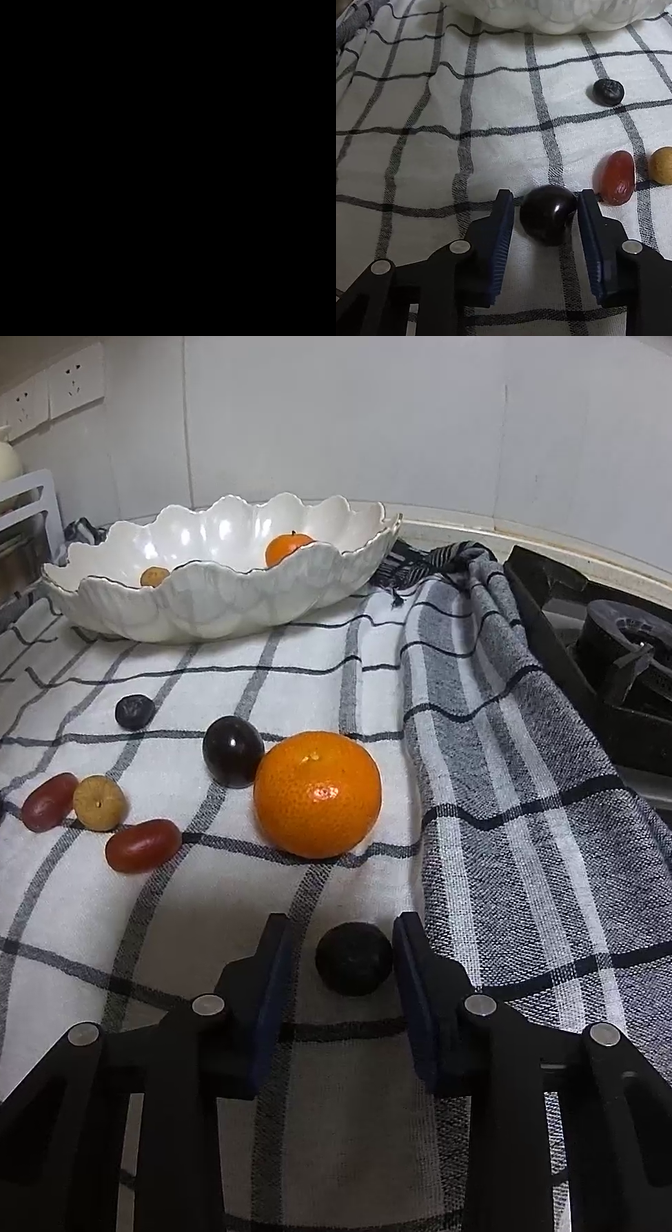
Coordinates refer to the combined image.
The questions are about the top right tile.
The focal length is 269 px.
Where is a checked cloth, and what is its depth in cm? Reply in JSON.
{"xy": [417, 102], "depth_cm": 18.7}
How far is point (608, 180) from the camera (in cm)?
13.5
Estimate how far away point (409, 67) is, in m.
0.216
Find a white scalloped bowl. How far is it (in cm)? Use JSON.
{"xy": [561, 11], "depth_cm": 17.6}
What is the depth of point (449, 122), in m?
0.173
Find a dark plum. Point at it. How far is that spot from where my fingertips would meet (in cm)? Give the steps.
Where the fingertips would meet: at (544, 198), depth ≈ 13.1 cm
Dark plum: at (547, 213), depth ≈ 11.4 cm
Forward = object depth - fingertip depth = 11.4 - 13.1 = -1.7 cm
Right of the fingertips ≈ 0.2 cm
Down from the fingertips ≈ 0.3 cm
Straight-line distance = sqrt(forward^2 + right^2 + down^2) = sqrt((-1.7)^2 + 0.2^2 + 0.3^2) = 1.7 cm
